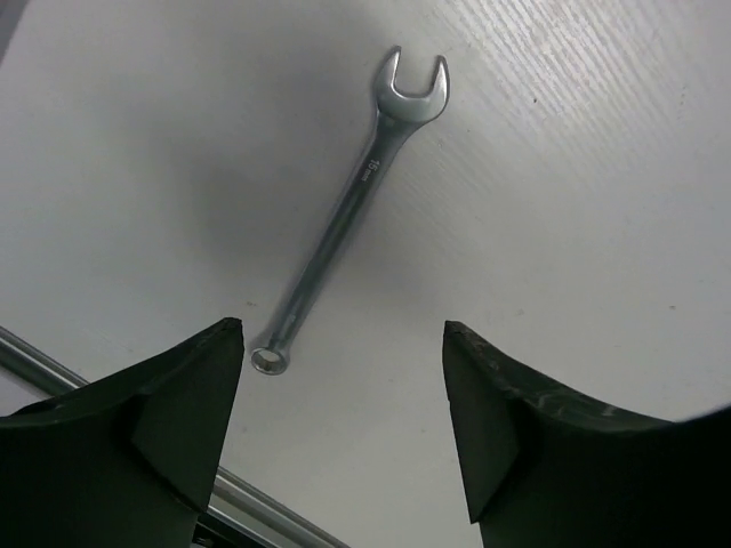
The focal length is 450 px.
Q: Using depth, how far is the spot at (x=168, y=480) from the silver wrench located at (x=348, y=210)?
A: 145 mm.
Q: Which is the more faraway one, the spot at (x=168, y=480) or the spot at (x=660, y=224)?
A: The spot at (x=660, y=224).
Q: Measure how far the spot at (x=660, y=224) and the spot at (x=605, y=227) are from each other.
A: 24 mm.
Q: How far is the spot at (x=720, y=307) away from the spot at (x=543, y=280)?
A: 90 mm.
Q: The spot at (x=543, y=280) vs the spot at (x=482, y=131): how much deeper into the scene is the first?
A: 34 mm.
